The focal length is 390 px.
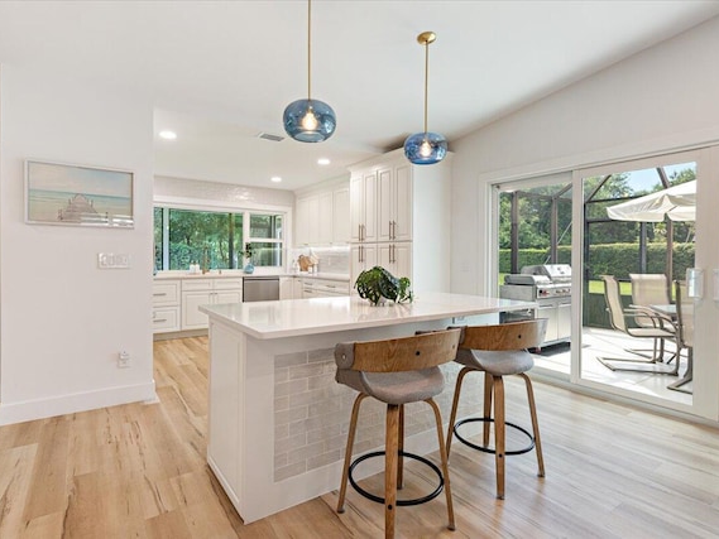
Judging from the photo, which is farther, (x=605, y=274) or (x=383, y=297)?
(x=605, y=274)

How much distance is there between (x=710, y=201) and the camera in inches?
115

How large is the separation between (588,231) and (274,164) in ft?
12.2

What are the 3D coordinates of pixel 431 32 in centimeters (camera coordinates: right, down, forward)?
(50, -167, 278)

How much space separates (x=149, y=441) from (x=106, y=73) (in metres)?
2.67

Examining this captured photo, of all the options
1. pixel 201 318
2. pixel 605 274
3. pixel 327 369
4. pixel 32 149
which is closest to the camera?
pixel 327 369

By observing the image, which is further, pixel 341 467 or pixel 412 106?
pixel 412 106

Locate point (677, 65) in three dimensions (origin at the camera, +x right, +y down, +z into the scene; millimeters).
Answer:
(2383, -1534, 3013)

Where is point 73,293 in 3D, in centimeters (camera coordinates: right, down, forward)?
(-221, 19, 297)

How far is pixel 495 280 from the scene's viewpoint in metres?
4.44

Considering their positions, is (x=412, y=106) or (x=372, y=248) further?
(x=372, y=248)

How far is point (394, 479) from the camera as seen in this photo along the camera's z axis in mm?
1602

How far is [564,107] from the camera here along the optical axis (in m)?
3.68

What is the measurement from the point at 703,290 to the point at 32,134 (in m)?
5.05

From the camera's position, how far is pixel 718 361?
9.55 ft

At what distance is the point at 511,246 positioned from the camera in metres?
4.32

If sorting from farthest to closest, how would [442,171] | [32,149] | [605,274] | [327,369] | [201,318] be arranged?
[201,318], [442,171], [605,274], [32,149], [327,369]

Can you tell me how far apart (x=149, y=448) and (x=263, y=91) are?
112 inches

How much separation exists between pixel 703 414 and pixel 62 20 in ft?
16.8

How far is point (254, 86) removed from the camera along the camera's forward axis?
327 cm

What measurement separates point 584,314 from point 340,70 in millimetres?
3058

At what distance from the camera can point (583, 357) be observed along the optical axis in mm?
3716

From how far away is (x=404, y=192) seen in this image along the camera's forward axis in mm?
4481
